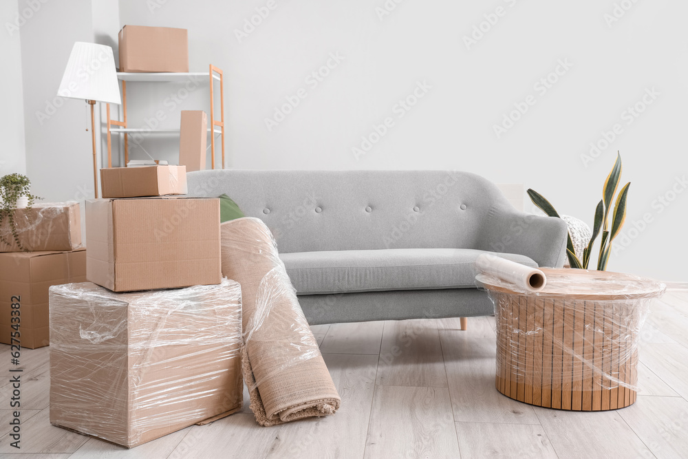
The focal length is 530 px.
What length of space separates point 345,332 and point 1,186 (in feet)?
5.68

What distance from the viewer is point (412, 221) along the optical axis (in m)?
2.57

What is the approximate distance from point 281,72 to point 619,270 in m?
2.64

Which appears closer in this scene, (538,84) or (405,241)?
(405,241)

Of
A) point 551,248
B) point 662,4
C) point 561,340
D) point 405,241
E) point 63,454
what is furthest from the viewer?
point 662,4

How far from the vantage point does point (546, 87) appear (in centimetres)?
352

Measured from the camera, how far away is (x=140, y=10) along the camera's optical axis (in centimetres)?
353

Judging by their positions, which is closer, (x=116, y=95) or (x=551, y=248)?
(x=551, y=248)

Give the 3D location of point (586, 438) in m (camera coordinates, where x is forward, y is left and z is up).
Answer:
(1.43, -0.65, -0.56)

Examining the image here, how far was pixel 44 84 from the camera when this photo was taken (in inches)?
125

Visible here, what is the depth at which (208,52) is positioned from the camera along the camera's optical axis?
11.7 feet

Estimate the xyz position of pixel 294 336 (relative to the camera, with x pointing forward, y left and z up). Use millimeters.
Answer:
(1615, 149, -326)

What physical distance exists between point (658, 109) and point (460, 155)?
52.4 inches

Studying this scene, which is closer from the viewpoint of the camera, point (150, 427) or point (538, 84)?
point (150, 427)

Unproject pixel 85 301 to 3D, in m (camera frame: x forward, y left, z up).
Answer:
(1.42, 0.69, -0.19)

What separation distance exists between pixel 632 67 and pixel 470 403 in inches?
112

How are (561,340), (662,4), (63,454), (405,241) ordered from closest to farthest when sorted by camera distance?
(63,454) < (561,340) < (405,241) < (662,4)

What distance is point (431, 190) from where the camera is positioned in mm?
2645

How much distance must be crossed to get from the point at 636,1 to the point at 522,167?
4.27 feet

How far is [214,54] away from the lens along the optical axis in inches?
140

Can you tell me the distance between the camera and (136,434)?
137 cm

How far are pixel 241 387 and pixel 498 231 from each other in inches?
55.6

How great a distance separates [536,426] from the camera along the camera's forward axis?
1509 millimetres
